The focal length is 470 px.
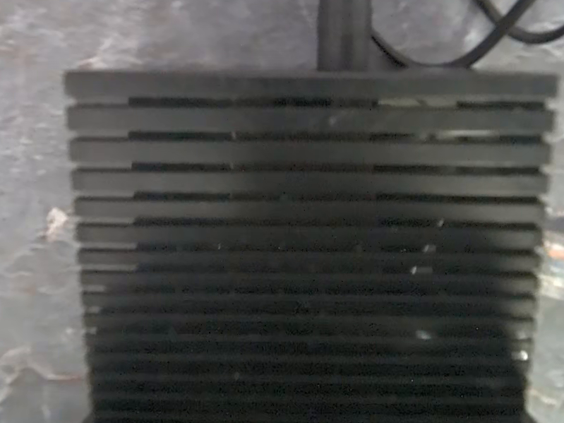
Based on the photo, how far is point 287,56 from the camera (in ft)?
0.292

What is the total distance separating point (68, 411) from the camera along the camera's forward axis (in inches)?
4.13

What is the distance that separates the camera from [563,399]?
0.113 m

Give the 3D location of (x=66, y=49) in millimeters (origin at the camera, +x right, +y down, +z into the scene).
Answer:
(-40, -28, 86)

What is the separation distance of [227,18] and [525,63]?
60 mm

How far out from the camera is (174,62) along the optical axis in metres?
0.088

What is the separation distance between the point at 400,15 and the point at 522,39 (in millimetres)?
25

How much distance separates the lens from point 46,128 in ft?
0.295

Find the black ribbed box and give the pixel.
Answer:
(305, 207)

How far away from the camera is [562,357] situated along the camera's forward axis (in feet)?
0.361

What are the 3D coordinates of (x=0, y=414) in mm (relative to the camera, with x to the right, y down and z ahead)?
(-57, 38, 104)

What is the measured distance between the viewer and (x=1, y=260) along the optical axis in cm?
9.6

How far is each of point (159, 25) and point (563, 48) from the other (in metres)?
0.080

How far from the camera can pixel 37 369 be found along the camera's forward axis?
0.335ft
